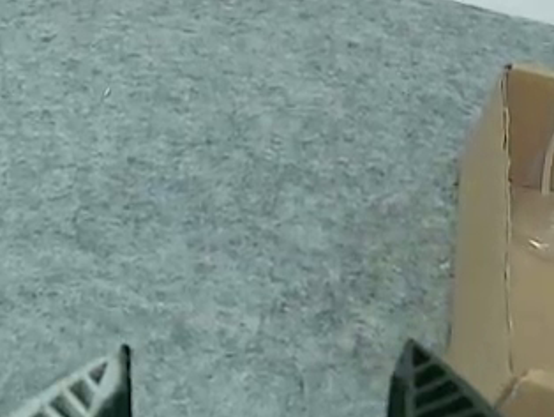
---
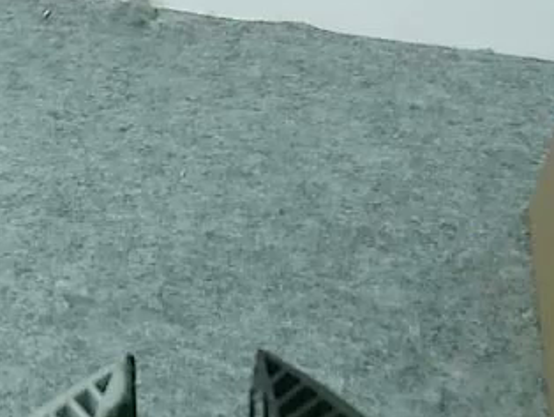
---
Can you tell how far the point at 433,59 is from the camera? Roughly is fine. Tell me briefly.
Close to 18 inches.
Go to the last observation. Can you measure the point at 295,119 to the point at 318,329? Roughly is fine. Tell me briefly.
Straight line: 6 inches.
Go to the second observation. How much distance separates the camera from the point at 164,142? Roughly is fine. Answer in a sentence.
Its depth is about 15 inches.
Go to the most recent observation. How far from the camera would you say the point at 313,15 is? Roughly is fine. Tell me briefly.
Roughly 19 inches from the viewpoint.
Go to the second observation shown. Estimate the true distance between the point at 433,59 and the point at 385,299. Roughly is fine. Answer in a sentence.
That's roughly 8 inches.
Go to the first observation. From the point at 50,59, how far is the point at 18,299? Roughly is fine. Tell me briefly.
6 inches or so.
